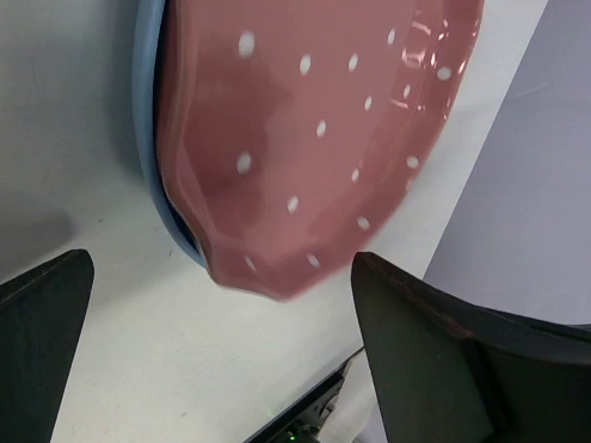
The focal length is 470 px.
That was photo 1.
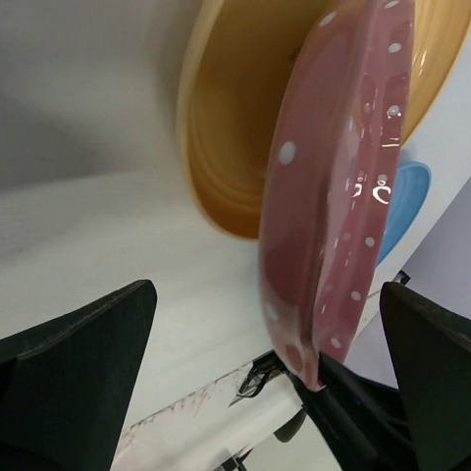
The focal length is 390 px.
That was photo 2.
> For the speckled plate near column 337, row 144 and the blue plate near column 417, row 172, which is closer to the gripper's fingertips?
the speckled plate
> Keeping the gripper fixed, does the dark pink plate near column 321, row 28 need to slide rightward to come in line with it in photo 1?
no
